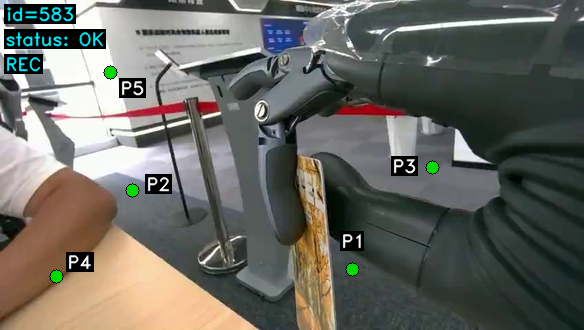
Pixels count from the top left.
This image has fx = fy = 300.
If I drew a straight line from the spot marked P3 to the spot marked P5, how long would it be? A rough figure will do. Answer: approximately 16 feet
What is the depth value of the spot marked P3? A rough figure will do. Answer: approximately 9 feet
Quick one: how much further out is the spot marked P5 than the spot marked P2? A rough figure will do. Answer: approximately 5 feet
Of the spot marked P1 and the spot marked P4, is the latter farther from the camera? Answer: no
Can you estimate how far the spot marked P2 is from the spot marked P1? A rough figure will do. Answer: approximately 8 feet
